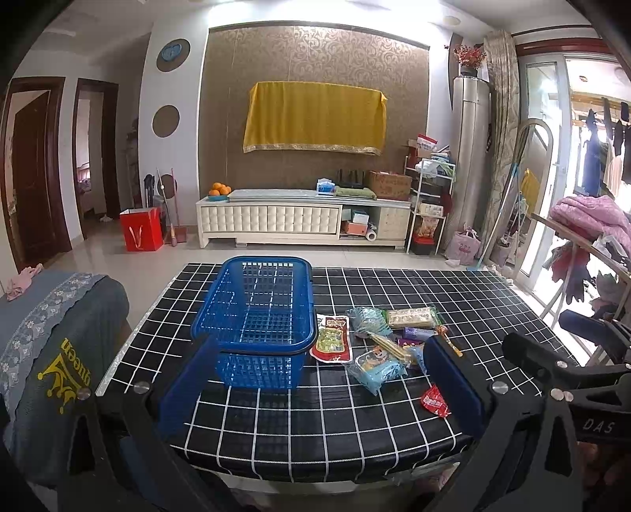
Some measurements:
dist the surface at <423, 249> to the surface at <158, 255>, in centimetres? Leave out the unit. 220.5
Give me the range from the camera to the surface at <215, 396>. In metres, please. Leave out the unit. 0.300
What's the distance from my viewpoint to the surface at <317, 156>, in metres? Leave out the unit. 1.887
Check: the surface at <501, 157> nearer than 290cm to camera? yep
